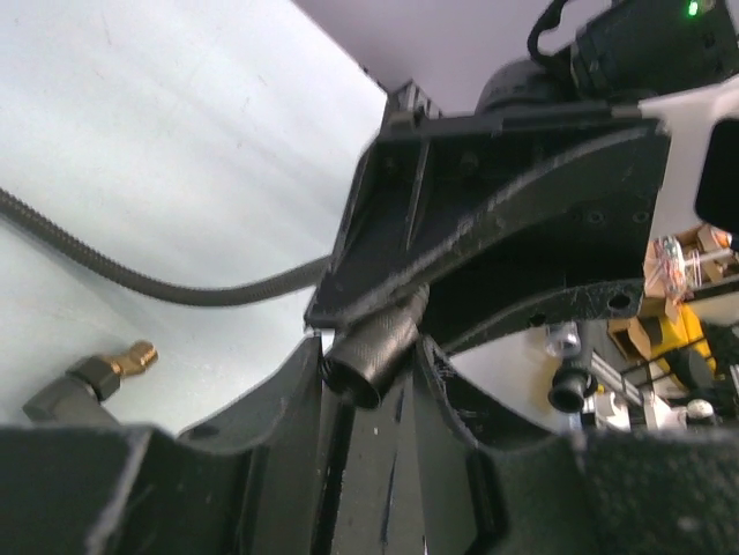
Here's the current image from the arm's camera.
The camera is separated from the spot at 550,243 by 6.8 in.
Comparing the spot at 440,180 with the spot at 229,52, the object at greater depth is the spot at 229,52.
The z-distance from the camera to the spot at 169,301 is 13.8 in.
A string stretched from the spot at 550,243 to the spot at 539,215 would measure 1.1 in.
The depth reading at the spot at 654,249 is 136.8 in.
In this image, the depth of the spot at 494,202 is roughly 5.6 in.
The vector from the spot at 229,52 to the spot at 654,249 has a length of 149.4 in.
